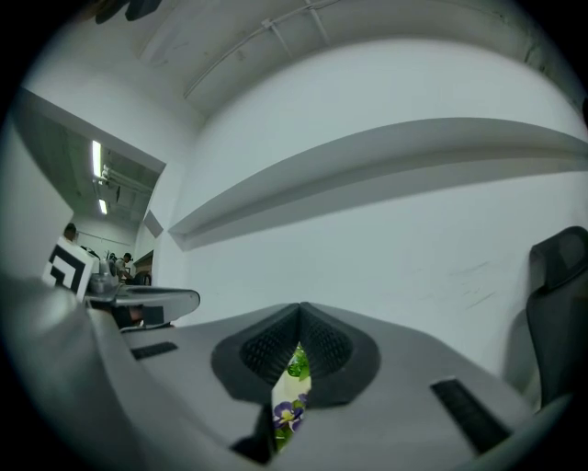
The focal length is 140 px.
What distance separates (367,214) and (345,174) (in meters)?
0.176

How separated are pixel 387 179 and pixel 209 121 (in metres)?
1.834

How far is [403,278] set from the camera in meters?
0.322

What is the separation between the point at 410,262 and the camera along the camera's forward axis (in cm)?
32.3

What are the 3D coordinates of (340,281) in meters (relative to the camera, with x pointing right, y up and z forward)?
(0.124, -0.144, 0.398)

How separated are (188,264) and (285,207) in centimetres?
86.8

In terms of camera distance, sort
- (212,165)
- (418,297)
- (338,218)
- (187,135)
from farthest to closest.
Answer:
1. (187,135)
2. (212,165)
3. (338,218)
4. (418,297)

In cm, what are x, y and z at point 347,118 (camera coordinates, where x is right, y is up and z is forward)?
(14.9, 35.6, 33.9)

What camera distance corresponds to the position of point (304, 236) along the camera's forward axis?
48.6 centimetres

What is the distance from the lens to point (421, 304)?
11.09 inches

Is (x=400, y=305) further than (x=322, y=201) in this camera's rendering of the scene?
No

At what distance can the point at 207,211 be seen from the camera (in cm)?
67.1

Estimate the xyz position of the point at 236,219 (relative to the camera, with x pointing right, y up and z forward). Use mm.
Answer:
(-326, 78, 682)

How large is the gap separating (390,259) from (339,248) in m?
0.156

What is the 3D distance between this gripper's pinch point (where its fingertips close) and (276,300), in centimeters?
42.1

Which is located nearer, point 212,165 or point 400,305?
point 400,305

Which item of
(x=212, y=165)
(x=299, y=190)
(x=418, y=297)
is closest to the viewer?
(x=418, y=297)

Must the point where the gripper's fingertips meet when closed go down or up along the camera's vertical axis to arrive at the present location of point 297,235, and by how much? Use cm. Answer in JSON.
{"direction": "up", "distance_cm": 4.7}

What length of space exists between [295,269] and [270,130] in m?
0.568

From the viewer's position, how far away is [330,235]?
0.447 meters

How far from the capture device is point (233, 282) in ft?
1.939

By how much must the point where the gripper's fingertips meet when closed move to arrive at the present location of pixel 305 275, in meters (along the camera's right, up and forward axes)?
(0.028, -0.084, 0.345)

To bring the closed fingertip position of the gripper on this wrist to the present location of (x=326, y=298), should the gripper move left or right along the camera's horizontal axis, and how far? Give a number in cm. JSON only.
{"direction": "right", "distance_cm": 9.2}

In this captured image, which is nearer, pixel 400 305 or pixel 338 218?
pixel 400 305

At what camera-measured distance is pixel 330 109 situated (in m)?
0.382

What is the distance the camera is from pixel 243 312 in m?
0.529

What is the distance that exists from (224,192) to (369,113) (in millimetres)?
610
